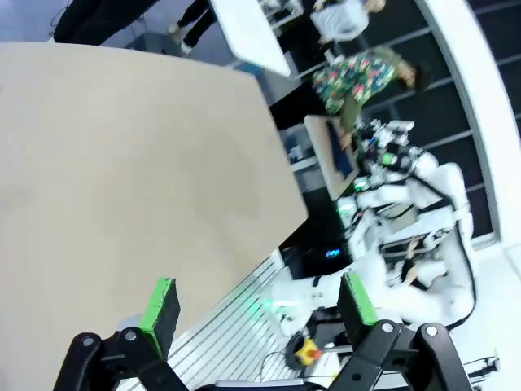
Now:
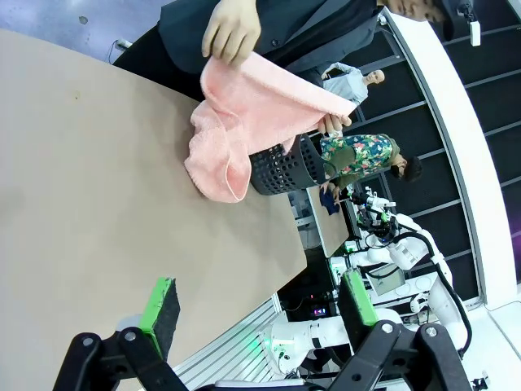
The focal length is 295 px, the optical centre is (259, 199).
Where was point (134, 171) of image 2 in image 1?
[74, 155]
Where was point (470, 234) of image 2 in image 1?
[482, 167]
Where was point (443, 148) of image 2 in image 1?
[450, 78]
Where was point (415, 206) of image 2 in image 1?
[426, 138]
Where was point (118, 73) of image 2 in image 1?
[48, 47]
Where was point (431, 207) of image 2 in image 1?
[442, 138]
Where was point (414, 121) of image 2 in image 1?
[419, 50]
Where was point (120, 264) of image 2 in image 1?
[68, 268]
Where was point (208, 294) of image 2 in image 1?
[182, 277]
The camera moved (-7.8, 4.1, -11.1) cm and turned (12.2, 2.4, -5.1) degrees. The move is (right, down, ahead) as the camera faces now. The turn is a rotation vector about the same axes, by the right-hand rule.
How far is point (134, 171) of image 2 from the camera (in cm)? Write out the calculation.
Match in image 1: (74, 155)
Lens distortion: too large to triangulate
Estimated depth ~ 51.3 cm
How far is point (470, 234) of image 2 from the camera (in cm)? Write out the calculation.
Match in image 1: (482, 167)
Lens distortion: too large to triangulate
Estimated depth ~ 397.7 cm
